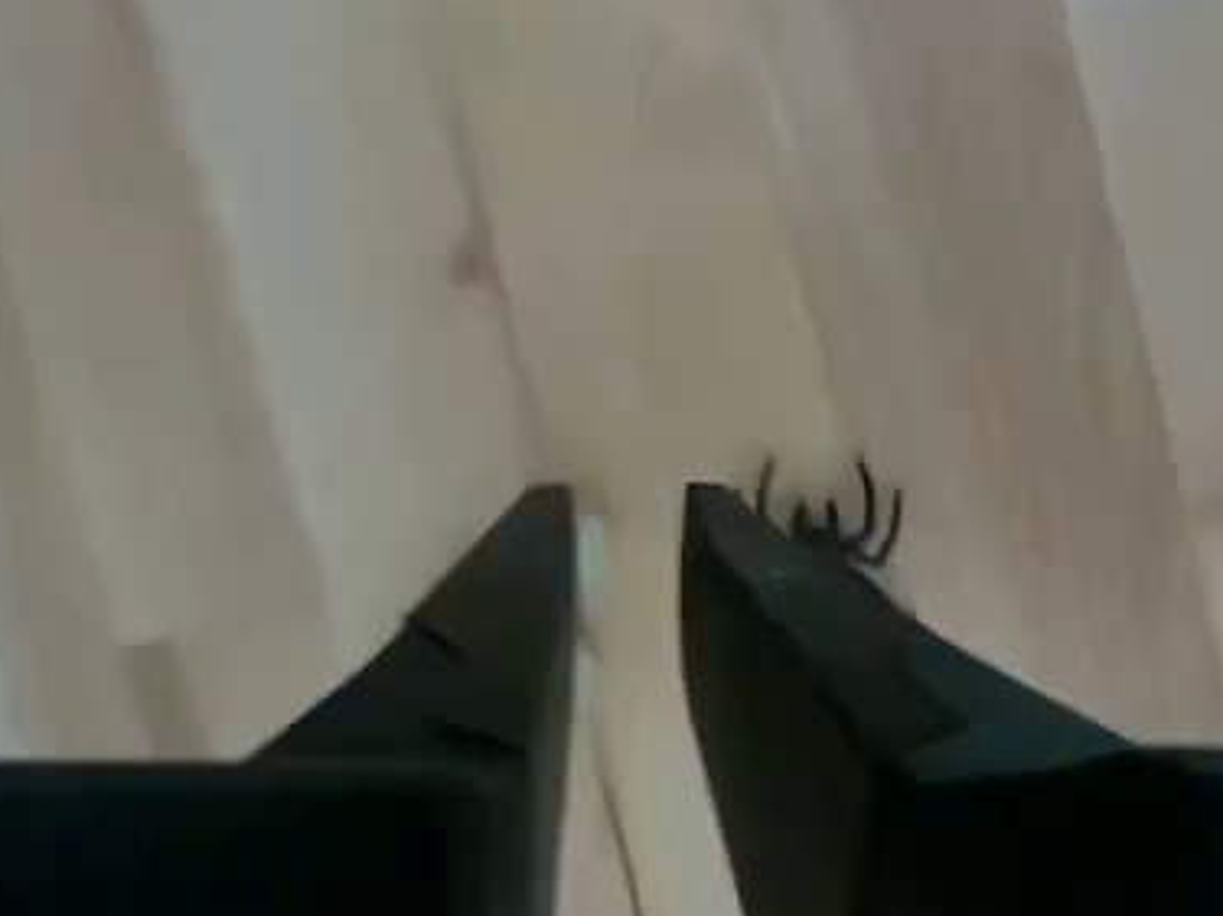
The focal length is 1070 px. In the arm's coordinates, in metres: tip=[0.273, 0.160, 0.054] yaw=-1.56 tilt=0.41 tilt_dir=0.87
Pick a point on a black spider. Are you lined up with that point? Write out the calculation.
Black spider: at (852, 539)
Spot straight below the gripper: (729, 453)
Error right in the image ~ 0.018 m
Error up in the image ~ -0.012 m
Image right, in the arm's axes = (cos(yaw), sin(yaw)) = (cos(-1.56), sin(-1.56)) = (0.011, -1.000)
Image up, in the arm's axes = (-sin(yaw), cos(yaw)) = (1.000, 0.011)
Move = error right * image right + error up * image up = 0.018 * (0.011, -1.000) + (-0.012) * (1.000, 0.011) = (-0.012, -0.018) m
Target = tip + move = (0.273, 0.160) + (-0.012, -0.018) = (0.261, 0.142) m
Distance to move = sqrt((-0.012)**2 + (-0.018)**2) = 0.022 m
Lined up (within 0.02 m)? 0.022 >= 0.02, so no
